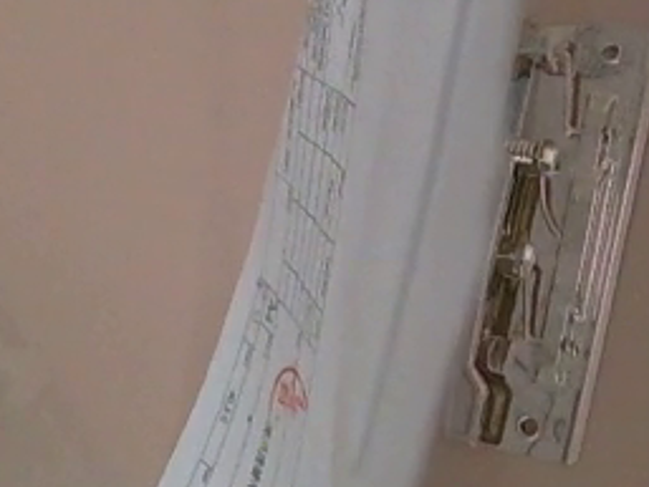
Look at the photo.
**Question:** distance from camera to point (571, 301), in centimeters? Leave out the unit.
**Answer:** 22.3

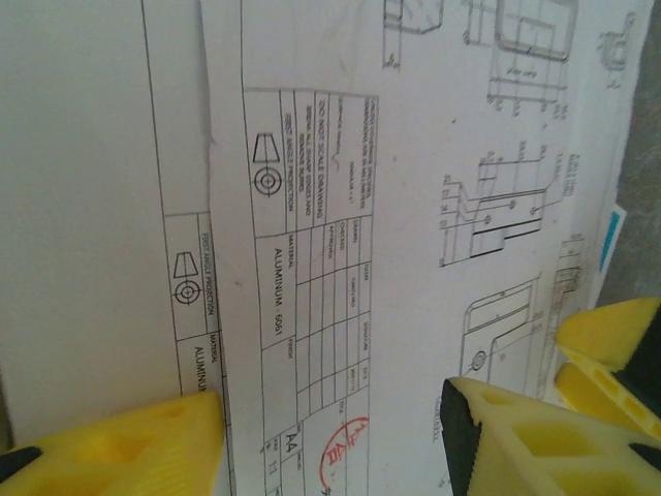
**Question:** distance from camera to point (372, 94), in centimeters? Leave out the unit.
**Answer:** 10.3

